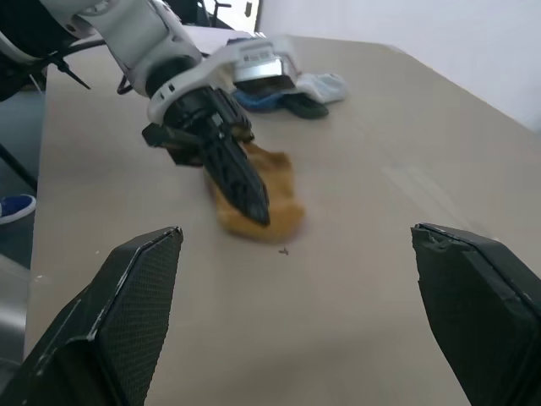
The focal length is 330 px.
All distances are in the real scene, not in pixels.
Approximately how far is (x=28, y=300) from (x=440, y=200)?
38.9cm

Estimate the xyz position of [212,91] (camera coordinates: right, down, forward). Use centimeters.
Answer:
(-3.8, -8.0, 23.9)

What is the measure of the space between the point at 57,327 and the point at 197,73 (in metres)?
0.208

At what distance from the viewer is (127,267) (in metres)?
0.070

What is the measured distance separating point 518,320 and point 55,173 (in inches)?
12.87

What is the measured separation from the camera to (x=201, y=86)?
23.7 cm

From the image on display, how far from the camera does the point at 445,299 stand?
0.080 m

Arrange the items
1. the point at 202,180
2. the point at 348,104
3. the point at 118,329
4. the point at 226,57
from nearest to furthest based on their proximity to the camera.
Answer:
1. the point at 118,329
2. the point at 226,57
3. the point at 202,180
4. the point at 348,104

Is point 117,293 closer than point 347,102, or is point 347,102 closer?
point 117,293

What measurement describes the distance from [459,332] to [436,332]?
10mm

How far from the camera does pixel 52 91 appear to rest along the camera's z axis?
37.8cm

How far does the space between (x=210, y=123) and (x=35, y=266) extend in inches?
6.15

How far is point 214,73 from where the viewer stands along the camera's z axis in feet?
0.761

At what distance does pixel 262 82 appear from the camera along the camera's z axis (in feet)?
0.751

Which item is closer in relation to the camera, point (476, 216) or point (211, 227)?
point (211, 227)

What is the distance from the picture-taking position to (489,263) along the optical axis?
69mm

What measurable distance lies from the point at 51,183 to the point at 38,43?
11.0 cm

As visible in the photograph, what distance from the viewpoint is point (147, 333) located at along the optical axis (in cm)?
7.4

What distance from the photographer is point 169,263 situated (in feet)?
0.301

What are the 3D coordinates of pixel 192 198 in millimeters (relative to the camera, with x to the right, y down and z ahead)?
(-64, -4, 290)

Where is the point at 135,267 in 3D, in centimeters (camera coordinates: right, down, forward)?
(-2.8, 1.4, 7.0)

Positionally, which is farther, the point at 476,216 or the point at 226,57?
the point at 476,216

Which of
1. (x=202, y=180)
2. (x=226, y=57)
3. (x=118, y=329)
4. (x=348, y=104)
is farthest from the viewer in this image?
(x=348, y=104)
